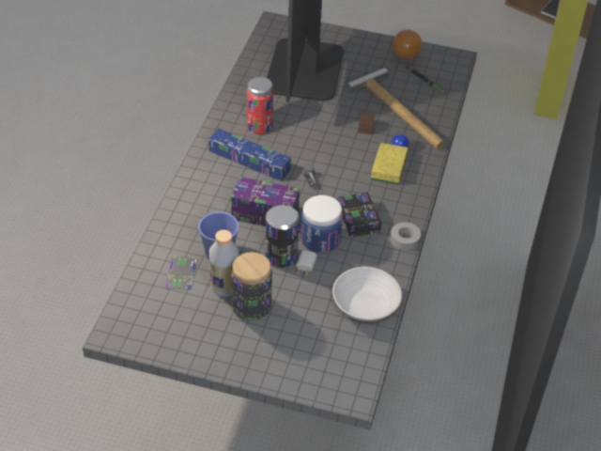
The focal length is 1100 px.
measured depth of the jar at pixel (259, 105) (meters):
2.46
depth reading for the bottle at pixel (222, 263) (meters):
2.12
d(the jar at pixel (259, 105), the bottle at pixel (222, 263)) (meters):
0.49
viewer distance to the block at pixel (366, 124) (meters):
2.52
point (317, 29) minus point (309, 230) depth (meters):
0.34
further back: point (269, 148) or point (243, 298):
point (269, 148)
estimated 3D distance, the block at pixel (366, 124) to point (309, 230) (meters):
0.40
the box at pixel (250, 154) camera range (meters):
2.43
